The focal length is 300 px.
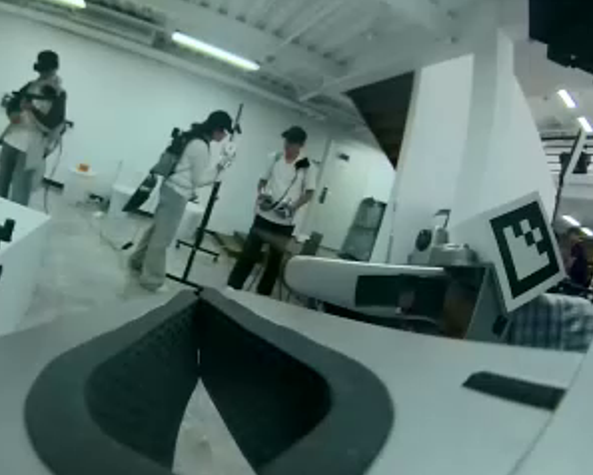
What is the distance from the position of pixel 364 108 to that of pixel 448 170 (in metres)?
1.967

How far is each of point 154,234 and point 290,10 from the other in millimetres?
2643

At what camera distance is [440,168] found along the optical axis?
2724 millimetres

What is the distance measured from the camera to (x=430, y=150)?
110.14 inches

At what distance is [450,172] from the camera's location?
2663 millimetres

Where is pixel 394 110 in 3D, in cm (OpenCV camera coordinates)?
(134.2, -154.4, 380.0)

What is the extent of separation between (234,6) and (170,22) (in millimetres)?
1227

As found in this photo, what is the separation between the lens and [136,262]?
8.113 feet

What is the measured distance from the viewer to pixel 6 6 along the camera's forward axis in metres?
2.121

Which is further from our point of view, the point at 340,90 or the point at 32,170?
the point at 340,90

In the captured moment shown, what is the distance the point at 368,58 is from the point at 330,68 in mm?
604

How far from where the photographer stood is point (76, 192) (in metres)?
3.324

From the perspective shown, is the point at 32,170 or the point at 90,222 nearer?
the point at 32,170

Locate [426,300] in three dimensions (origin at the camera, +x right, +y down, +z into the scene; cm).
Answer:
(8.1, 4.1, 20.1)

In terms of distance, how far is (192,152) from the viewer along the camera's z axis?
2.057 m

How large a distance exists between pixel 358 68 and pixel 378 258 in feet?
7.047

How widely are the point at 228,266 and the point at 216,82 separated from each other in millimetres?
2956

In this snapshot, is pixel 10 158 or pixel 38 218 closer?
pixel 38 218

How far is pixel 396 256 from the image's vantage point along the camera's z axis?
9.733 ft

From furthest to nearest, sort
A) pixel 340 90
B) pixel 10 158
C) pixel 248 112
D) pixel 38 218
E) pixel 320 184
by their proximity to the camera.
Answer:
pixel 320 184 > pixel 248 112 > pixel 340 90 > pixel 10 158 > pixel 38 218

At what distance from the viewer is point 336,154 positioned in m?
5.862

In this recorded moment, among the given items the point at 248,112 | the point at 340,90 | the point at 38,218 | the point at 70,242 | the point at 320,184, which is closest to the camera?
the point at 38,218

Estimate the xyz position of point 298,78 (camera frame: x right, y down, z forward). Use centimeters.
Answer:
(14.0, -228.4, 410.3)
